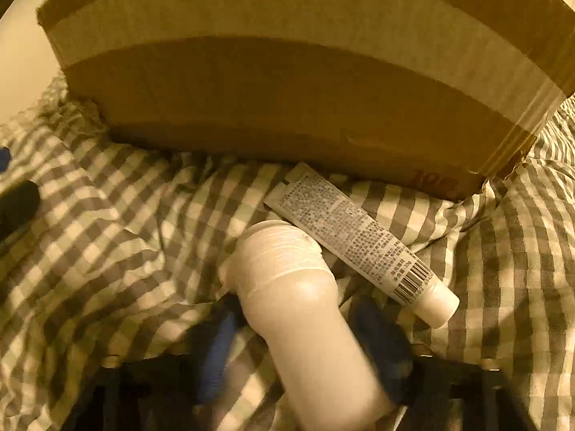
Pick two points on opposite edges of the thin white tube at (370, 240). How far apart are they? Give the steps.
Physical size ~ 2.4 cm
Endpoints: (351, 267), (382, 226)
Apparent size = sqrt((382 - 351)**2 + (267 - 226)**2) = 51 px
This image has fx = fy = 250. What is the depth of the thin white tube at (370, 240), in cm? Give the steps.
Distance from the camera = focal length * physical size / apparent size = 250 * 2.4 / 51 = 11.8 cm
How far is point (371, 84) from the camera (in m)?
0.08
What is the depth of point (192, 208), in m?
0.14
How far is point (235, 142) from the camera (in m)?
0.13
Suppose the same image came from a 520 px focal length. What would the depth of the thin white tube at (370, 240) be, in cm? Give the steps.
Distance from the camera = focal length * physical size / apparent size = 520 * 2.4 / 51 = 24.5 cm
